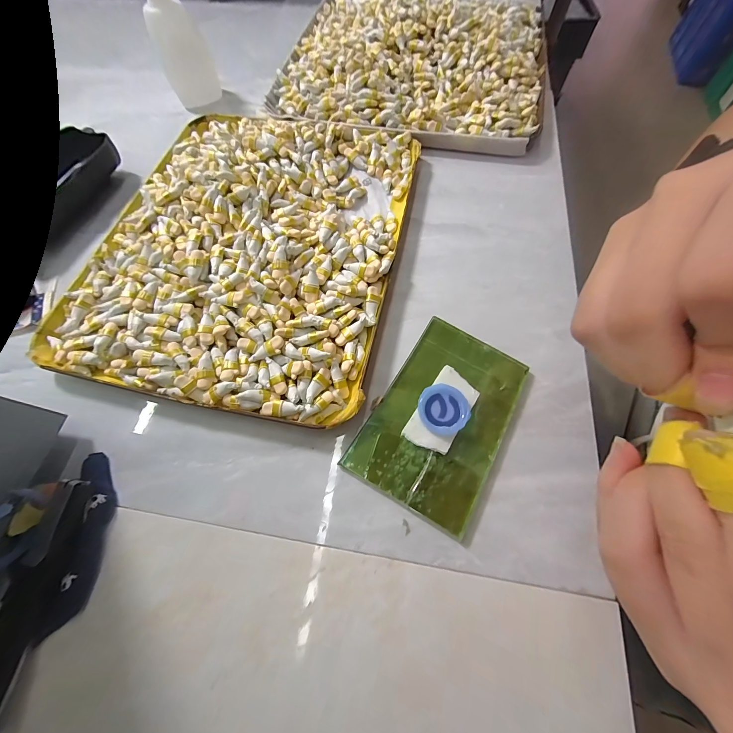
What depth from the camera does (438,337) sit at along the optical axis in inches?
7.43

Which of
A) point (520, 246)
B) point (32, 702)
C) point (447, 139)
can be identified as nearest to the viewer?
point (32, 702)

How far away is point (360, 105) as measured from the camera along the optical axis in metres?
0.26

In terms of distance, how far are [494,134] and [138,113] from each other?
0.33m

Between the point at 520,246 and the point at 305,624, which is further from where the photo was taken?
the point at 520,246

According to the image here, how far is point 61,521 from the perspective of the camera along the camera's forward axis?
0.15m

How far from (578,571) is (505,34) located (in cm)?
42.0

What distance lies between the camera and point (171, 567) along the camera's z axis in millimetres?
150

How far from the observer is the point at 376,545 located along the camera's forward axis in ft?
0.49

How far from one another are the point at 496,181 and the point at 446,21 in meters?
0.17

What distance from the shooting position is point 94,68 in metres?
0.33

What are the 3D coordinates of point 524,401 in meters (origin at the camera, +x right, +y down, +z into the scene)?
(0.090, 0.020, 0.176)

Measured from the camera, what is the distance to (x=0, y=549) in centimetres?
14.5

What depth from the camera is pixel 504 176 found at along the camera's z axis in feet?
0.81

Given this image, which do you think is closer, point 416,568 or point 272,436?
point 416,568

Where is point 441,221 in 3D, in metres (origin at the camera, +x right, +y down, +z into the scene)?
(0.056, -0.109, 0.232)

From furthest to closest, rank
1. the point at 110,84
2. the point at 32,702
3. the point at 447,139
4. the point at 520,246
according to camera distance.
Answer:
the point at 110,84 > the point at 447,139 > the point at 520,246 > the point at 32,702

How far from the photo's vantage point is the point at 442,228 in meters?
0.23

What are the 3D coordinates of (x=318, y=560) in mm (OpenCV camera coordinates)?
(-23, 94, 150)

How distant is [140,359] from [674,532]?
0.24 meters

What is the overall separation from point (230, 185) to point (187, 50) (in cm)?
16.1

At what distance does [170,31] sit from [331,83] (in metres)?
0.13

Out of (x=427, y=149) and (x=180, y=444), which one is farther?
(x=427, y=149)
